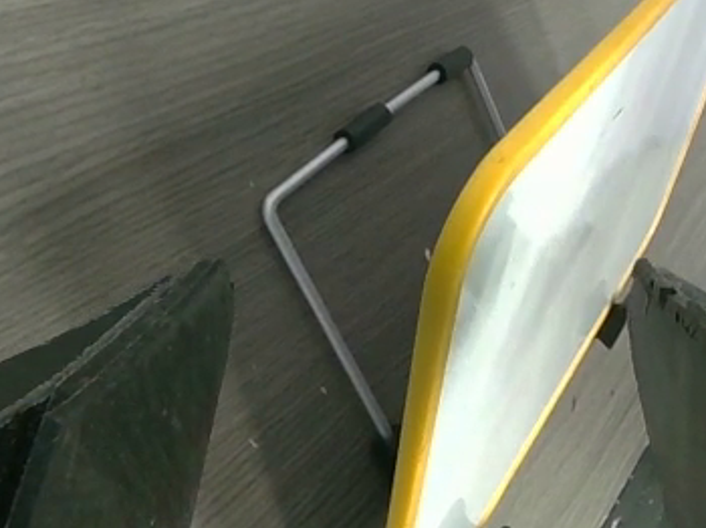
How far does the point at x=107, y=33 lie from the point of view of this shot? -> 0.238 m from the camera.
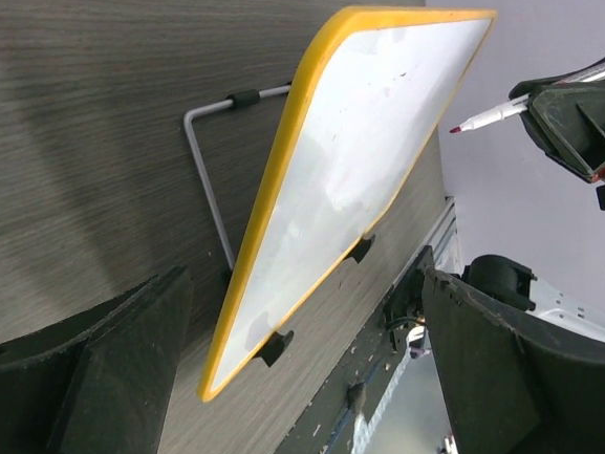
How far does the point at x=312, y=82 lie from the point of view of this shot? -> 0.112 m from the camera.
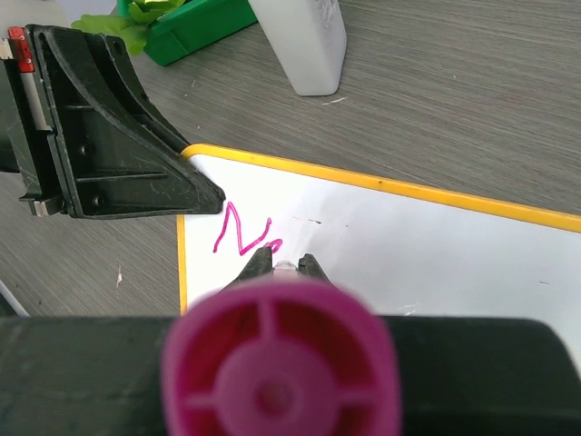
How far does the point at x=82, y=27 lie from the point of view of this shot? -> 0.363 m from the camera.
